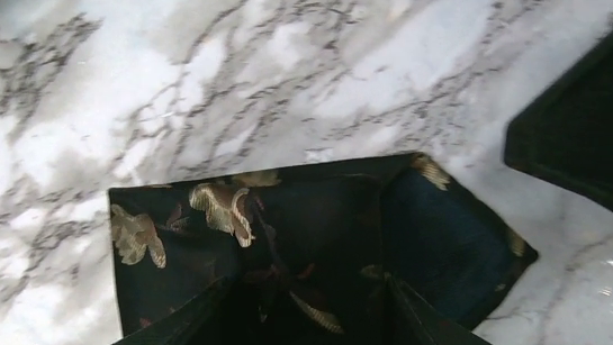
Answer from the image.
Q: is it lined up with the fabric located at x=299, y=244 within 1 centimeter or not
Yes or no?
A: no
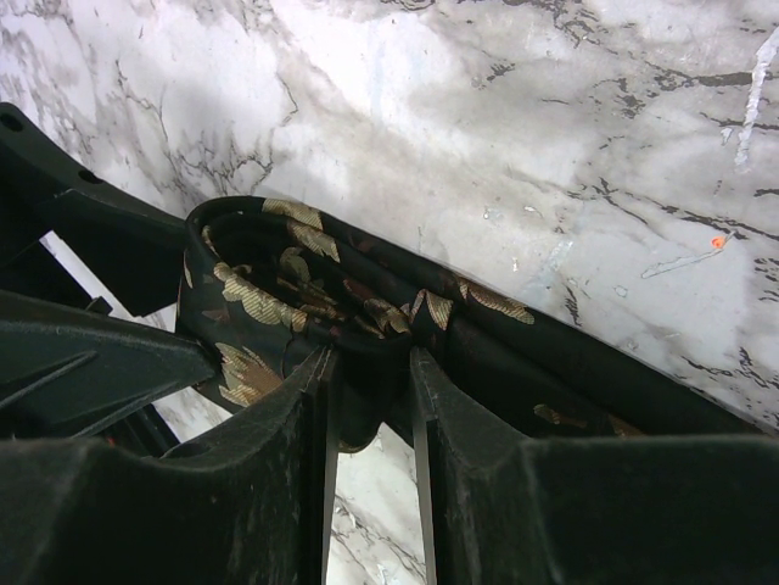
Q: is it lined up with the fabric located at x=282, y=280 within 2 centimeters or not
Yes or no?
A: no
